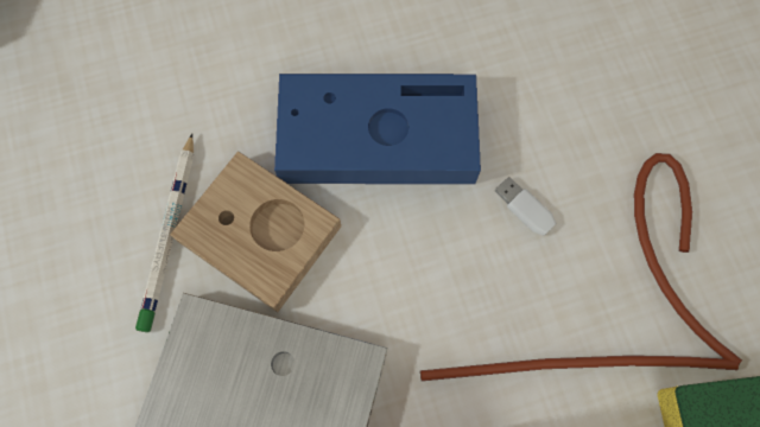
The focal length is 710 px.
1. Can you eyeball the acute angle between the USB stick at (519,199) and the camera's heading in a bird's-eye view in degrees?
44
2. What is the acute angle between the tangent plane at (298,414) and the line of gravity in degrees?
90
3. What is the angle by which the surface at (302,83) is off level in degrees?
0
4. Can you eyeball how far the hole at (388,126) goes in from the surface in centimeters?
0.5
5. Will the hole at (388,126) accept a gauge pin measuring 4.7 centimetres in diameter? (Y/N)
N.
